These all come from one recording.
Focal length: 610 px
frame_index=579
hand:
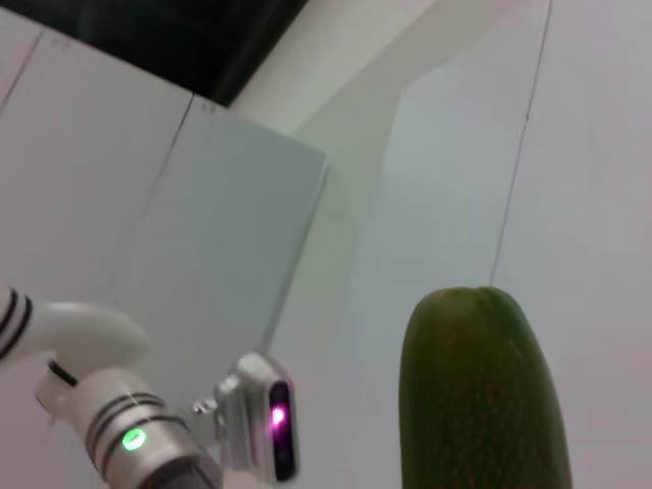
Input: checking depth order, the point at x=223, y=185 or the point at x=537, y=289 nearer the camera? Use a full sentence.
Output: The point at x=223, y=185 and the point at x=537, y=289 differ in depth, and the closer of them is the point at x=537, y=289.
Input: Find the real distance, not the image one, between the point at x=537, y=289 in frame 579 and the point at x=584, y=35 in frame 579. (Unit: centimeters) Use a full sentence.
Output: The distance separating the point at x=537, y=289 in frame 579 and the point at x=584, y=35 in frame 579 is roughly 25.9 cm.
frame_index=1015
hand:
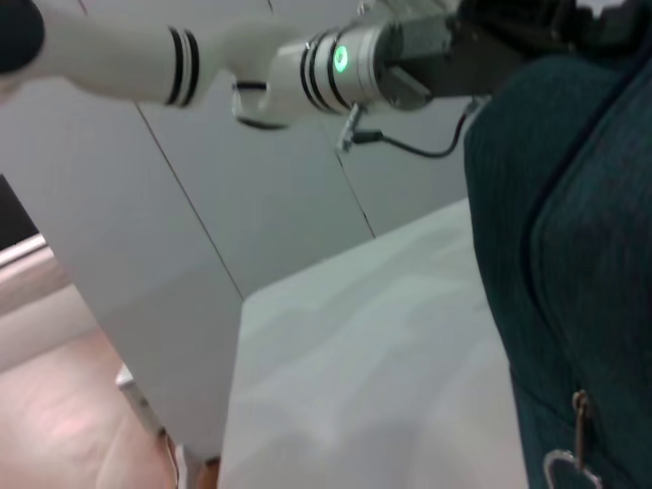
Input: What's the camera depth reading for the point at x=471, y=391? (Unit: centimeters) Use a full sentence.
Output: Judging by eye, the point at x=471, y=391 is 37.4 cm from the camera.
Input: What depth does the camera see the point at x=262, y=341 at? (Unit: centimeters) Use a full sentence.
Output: Seen from the camera, the point at x=262, y=341 lies at a depth of 58.0 cm.
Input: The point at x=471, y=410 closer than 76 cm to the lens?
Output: Yes
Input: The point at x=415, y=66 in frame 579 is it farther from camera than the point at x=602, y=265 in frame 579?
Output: Yes
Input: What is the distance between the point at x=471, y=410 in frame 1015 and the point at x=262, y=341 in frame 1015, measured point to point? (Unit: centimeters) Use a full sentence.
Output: The Euclidean distance from the point at x=471, y=410 in frame 1015 to the point at x=262, y=341 in frame 1015 measures 26.5 cm.
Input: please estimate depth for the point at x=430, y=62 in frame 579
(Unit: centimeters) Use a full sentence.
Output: Judging by eye, the point at x=430, y=62 in frame 579 is 89.8 cm from the camera.
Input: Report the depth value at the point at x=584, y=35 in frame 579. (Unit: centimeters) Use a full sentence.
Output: The camera depth at the point at x=584, y=35 in frame 579 is 60.8 cm.
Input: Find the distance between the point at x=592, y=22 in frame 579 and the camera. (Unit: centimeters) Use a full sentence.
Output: The estimated depth of the point at x=592, y=22 in frame 579 from the camera is 60.2 cm.
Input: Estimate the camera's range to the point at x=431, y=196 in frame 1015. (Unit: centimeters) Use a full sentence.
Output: The distance from the camera to the point at x=431, y=196 in frame 1015 is 146.4 cm.
